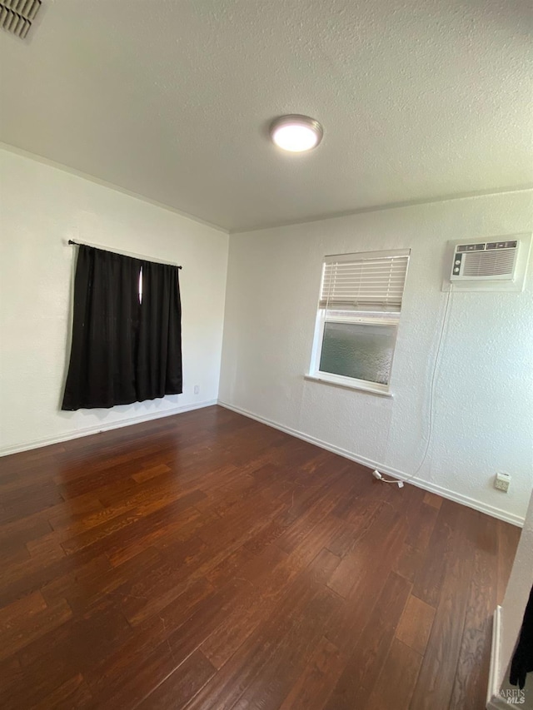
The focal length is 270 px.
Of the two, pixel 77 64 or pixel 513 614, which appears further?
pixel 77 64

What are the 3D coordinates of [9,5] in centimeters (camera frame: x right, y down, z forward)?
(-100, -136, 106)

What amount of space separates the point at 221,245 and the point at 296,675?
3924mm

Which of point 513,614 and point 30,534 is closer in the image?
point 513,614

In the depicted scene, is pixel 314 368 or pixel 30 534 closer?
pixel 30 534

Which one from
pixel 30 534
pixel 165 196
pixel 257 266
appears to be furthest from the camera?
pixel 257 266

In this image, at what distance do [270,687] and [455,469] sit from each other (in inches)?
78.4

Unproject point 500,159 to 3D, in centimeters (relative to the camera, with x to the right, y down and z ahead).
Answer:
(145, -121, 169)

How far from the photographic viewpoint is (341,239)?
111 inches

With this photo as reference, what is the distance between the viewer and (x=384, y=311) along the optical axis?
2.58 m

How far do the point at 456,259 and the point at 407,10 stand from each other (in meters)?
1.62

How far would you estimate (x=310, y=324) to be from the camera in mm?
3078

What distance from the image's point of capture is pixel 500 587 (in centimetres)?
150

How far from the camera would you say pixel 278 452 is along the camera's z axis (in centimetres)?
280

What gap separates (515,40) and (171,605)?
8.94ft

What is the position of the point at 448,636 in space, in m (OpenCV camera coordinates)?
(0.83, 1.28, 1.24)

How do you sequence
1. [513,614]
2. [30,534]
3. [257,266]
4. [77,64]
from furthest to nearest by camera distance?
[257,266]
[30,534]
[77,64]
[513,614]

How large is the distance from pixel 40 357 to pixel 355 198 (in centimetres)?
315

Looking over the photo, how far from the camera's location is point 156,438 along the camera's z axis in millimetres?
2885

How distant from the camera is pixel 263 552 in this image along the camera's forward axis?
62.6 inches

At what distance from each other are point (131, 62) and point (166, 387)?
2782 mm

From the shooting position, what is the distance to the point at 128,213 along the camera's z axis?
2793mm

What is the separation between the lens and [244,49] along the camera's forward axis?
1165 millimetres
